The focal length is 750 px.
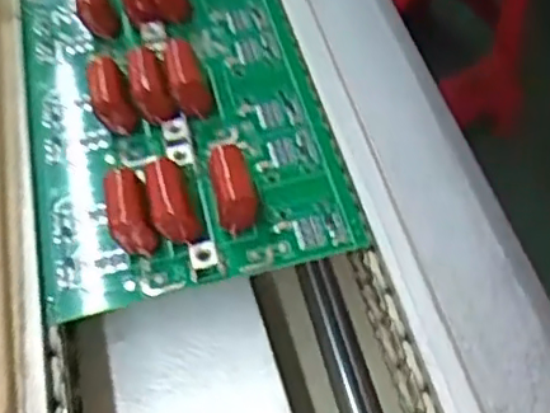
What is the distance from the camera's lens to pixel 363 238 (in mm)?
286

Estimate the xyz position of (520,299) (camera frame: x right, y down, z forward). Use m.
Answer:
(0.082, 0.031, 0.256)

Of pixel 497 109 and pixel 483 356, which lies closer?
pixel 483 356

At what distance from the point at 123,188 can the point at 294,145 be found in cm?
7.5

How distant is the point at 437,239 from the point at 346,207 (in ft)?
0.13

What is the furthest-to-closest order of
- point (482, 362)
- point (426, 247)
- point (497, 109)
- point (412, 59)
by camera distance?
point (497, 109) > point (412, 59) > point (426, 247) > point (482, 362)

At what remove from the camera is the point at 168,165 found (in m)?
0.29

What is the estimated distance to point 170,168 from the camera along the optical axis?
0.29 m

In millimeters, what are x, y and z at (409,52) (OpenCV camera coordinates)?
(59, -67, 327)

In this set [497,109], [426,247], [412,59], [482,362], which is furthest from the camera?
[497,109]

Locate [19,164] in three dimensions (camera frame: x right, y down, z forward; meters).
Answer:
(-0.105, -0.017, 0.308)

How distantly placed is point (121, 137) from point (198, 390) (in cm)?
11.1

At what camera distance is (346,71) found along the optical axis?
0.33 metres

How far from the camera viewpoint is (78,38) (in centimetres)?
36.2

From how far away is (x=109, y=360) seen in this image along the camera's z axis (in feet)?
1.04

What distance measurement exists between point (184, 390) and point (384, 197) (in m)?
0.11

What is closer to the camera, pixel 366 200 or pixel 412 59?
pixel 366 200

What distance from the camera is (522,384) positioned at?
0.24 metres

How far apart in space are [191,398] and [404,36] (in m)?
0.18

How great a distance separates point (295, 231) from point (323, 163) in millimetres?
35

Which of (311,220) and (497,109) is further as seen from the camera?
(497,109)

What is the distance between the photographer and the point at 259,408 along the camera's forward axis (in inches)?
12.02

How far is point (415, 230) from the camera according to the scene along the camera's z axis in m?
0.28
